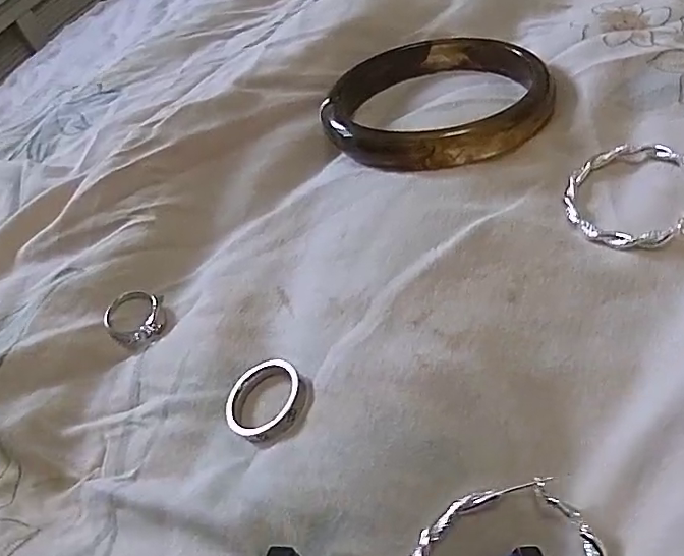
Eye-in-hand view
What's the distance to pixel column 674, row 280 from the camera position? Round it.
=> about 12 centimetres
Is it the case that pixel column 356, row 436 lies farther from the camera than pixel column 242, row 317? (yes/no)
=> no
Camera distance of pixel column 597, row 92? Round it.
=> about 18 centimetres
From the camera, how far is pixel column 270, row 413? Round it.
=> about 14 centimetres
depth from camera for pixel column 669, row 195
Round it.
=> about 14 centimetres
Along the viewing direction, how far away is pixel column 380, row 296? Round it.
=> about 15 centimetres
